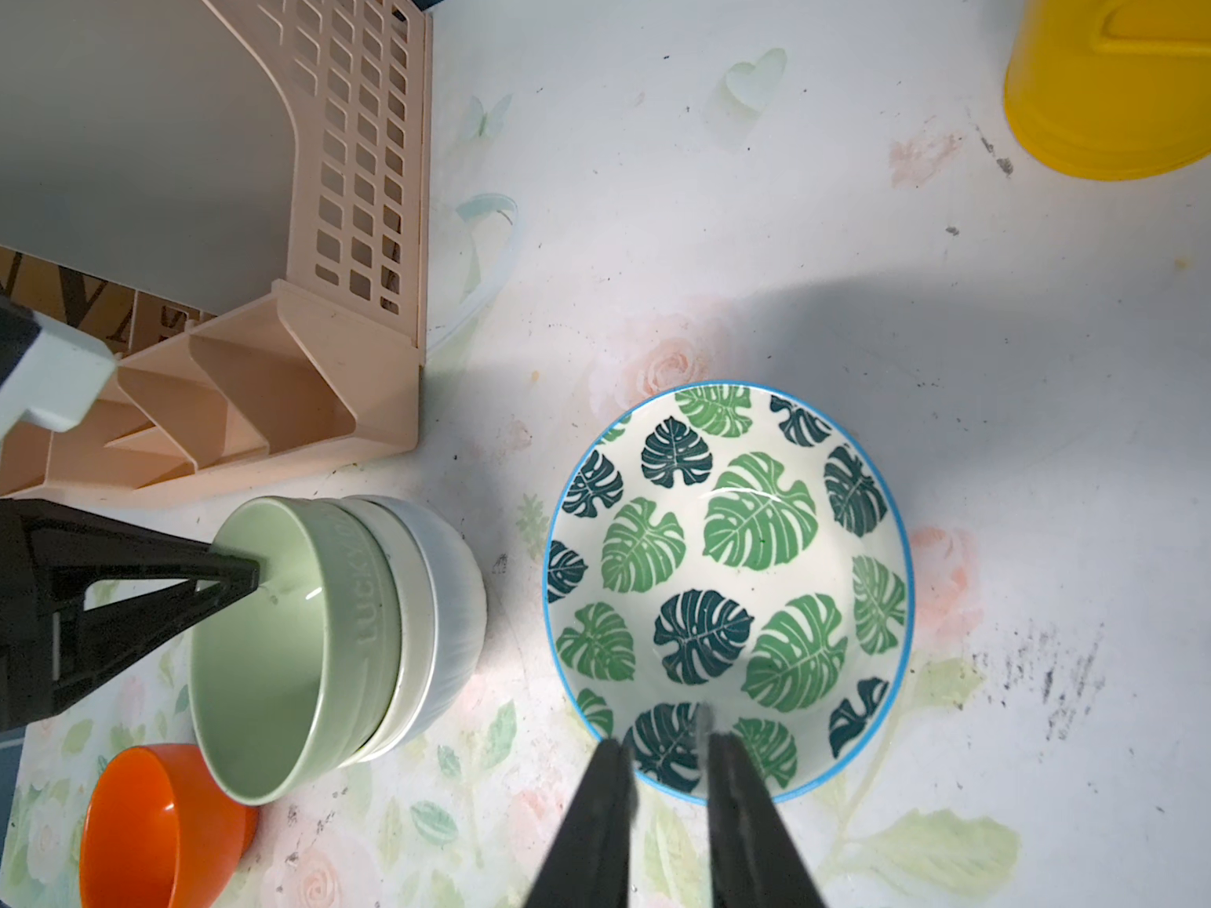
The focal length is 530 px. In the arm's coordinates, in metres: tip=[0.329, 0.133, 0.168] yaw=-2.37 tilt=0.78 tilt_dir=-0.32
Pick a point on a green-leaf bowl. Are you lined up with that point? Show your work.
Green-leaf bowl: pixel (728, 574)
Spot straight below the gripper: (784, 664)
Offset right in the picture ≈ -0.023 m
Offset up in the picture ≈ 0.031 m
Picture right, in the arm's axes = (cos(yaw), sin(yaw)) = (cos(-2.37), sin(-2.37)) = (-0.717, -0.697)
Picture up, in the arm's axes = (-sin(yaw), cos(yaw)) = (0.697, -0.717)
Move = offset right × picture right + offset up × picture up = -0.023 × (-0.717, -0.697) + 0.031 × (0.697, -0.717) = (0.038, -0.006) m
Target = tip + move = (0.329, 0.133) + (0.038, -0.006) = (0.367, 0.127) m
Distance to move = √(0.038² + (-0.006)²) = 0.038 m
Lined up (within 0.02 m)? 0.038 ≥ 0.02, so no
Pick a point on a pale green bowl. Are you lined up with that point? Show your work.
Pale green bowl: pixel (299, 652)
Spot straight below the gripper: (784, 664)
Offset right in the picture ≈ -0.238 m
Offset up in the picture ≈ -0.008 m (measured parallel to the ground, though from here the point appears above the landing spot)
Picture right, in the arm's axes = (cos(yaw), sin(yaw)) = (cos(-2.37), sin(-2.37)) = (-0.717, -0.697)
Picture up, in the arm's axes = (-sin(yaw), cos(yaw)) = (0.697, -0.717)
Move = offset right × picture right + offset up × picture up = -0.238 × (-0.717, -0.697) + (-0.008) × (0.697, -0.717) = (0.165, 0.172) m
Target = tip + move = (0.329, 0.133) + (0.165, 0.172) = (0.494, 0.305) m
Distance to move = √(0.165² + 0.172²) = 0.238 m
Lined up (within 0.02 m)? 0.238 ≥ 0.02, so no
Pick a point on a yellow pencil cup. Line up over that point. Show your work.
Yellow pencil cup: pixel (1157, 58)
Spot straight below the gripper: (784, 664)
Offset right in the picture ≈ 0.128 m
Offset up in the picture ≈ 0.181 m
Picture right, in the arm's axes = (cos(yaw), sin(yaw)) = (cos(-2.37), sin(-2.37)) = (-0.717, -0.697)
Picture up, in the arm's axes = (-sin(yaw), cos(yaw)) = (0.697, -0.717)
Move = offset right × picture right + offset up × picture up = 0.128 × (-0.717, -0.697) + 0.181 × (0.697, -0.717) = (0.034, -0.219) m
Target = tip + move = (0.329, 0.133) + (0.034, -0.219) = (0.363, -0.086) m
Distance to move = √(0.034² + (-0.219)²) = 0.222 m
Lined up before moving (within 0.02 m)? 0.222 ≥ 0.02, so no
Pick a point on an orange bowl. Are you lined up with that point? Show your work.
Orange bowl: pixel (189, 833)
Spot straight below the gripper: (784, 664)
Offset right in the picture ≈ -0.343 m
Offset up in the picture ≈ -0.109 m
Picture right, in the arm's axes = (cos(yaw), sin(yaw)) = (cos(-2.37), sin(-2.37)) = (-0.717, -0.697)
Picture up, in the arm's axes = (-sin(yaw), cos(yaw)) = (0.697, -0.717)
Move = offset right × picture right + offset up × picture up = -0.343 × (-0.717, -0.697) + (-0.109) × (0.697, -0.717) = (0.170, 0.317) m
Target = tip + move = (0.329, 0.133) + (0.170, 0.317) = (0.499, 0.450) m
Distance to move = √(0.170² + 0.317²) = 0.360 m
Lined up (within 0.02 m)? 0.360 ≥ 0.02, so no
